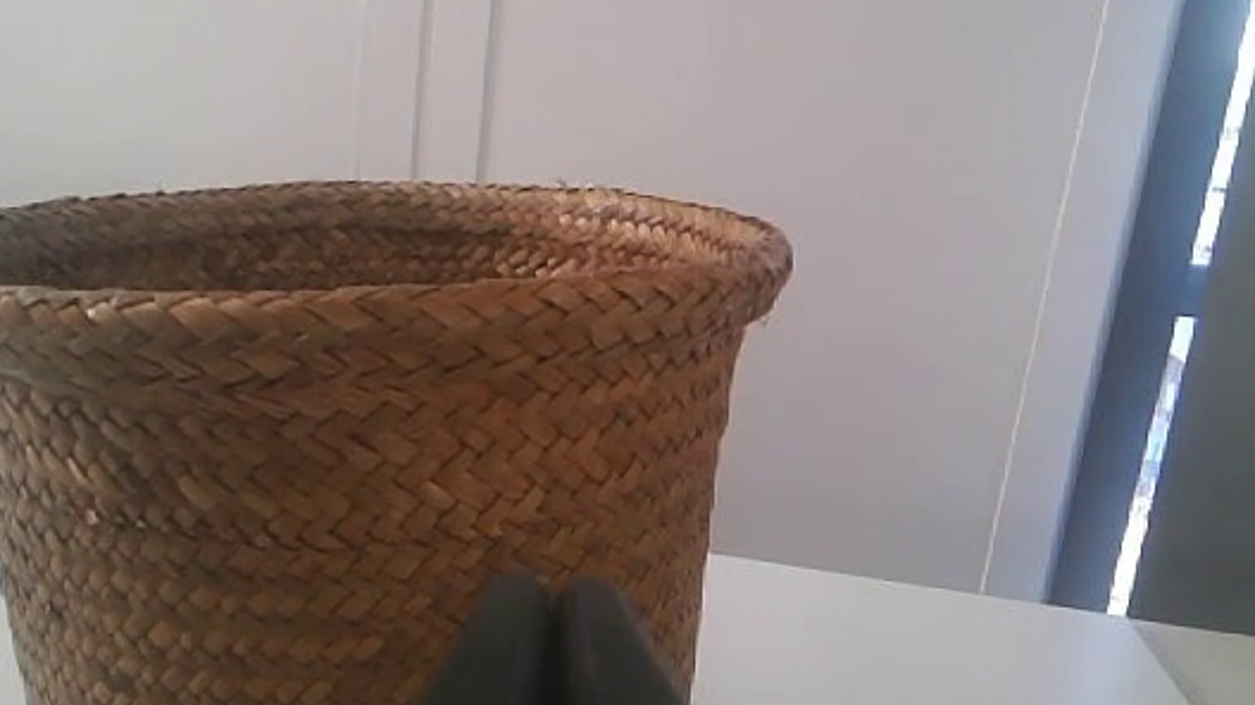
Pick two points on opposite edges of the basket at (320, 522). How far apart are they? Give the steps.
Real span ≈ 19.8 cm
Opposite edges: (6, 599), (730, 392)
Span in pixels = √((730 − 6)² + (599 − 392)²) = 753 px
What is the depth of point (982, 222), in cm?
93.5
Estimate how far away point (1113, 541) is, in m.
0.973
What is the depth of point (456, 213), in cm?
46.1
